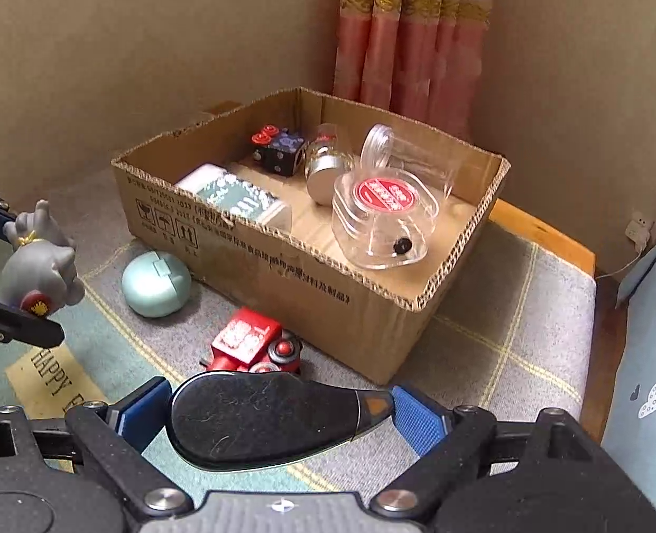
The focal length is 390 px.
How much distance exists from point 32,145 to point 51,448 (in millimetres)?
421

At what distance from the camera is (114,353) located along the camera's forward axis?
236mm

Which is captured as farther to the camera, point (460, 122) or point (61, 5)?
point (460, 122)

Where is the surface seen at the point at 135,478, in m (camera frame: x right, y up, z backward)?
(-0.033, -0.037, -0.056)

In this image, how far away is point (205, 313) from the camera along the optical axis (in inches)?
10.62

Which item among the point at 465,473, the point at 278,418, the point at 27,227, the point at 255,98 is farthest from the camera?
the point at 255,98

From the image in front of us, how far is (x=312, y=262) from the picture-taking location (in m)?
0.208

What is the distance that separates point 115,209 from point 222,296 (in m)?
0.166

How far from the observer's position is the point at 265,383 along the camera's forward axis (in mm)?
128

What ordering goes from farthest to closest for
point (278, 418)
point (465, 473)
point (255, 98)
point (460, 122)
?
1. point (460, 122)
2. point (255, 98)
3. point (278, 418)
4. point (465, 473)

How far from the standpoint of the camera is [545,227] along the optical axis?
1.336 ft

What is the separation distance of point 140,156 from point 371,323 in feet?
0.751

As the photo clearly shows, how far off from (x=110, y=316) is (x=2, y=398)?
0.346 ft

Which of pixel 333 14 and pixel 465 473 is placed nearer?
pixel 465 473

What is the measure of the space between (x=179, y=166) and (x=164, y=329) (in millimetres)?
158

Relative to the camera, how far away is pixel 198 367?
239mm

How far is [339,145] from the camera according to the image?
0.352 metres

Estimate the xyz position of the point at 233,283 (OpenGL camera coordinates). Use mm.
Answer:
(-64, -11, -263)

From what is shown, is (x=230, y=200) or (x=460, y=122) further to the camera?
(x=460, y=122)

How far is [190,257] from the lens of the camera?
27.9cm

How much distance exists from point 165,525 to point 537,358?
296 millimetres

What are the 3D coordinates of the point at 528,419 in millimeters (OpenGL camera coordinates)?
(142, -101, -233)

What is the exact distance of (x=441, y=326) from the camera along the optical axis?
0.285 meters
